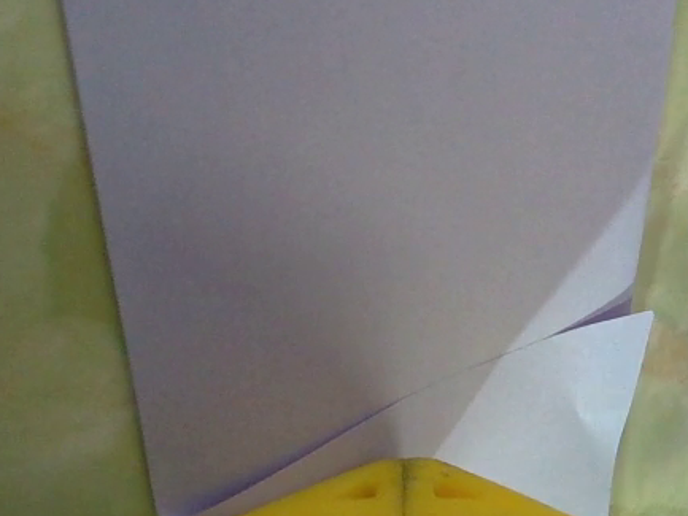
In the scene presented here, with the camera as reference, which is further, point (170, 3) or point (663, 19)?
point (663, 19)

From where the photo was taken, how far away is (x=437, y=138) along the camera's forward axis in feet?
0.28

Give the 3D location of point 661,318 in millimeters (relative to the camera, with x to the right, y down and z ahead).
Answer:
(81, 15, 153)

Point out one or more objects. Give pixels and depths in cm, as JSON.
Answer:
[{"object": "broad panel", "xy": [367, 162], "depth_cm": 7.8}]

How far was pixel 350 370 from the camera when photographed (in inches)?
3.31

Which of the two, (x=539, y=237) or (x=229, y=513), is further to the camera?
(x=539, y=237)

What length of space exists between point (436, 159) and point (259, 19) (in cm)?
3.2

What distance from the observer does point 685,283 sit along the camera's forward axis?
0.524 ft

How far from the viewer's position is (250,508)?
77mm

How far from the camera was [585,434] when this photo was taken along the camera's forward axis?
0.449ft

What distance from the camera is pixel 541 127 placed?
10.1 cm

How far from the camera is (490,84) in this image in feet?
0.30

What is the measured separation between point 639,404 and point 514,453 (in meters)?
0.06

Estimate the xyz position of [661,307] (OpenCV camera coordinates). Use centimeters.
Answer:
(8.0, 1.2, 15.1)

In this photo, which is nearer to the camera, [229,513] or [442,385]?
[229,513]

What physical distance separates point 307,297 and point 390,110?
2.6 centimetres

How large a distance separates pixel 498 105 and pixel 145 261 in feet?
0.19

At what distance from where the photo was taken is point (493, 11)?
88mm
